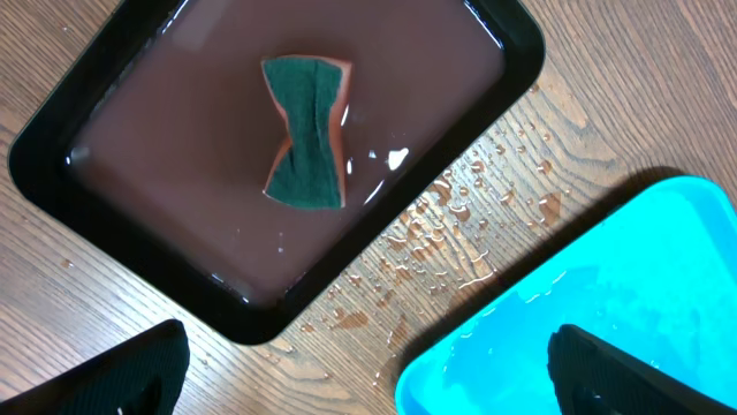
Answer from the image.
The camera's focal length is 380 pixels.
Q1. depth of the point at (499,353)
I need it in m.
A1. 0.315 m

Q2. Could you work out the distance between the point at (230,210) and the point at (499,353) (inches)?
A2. 9.7 in

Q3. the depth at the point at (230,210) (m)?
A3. 0.259 m

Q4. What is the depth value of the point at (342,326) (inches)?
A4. 11.7 in

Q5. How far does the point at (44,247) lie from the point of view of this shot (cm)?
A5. 25.9 cm

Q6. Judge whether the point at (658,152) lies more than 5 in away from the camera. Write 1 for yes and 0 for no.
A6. 1

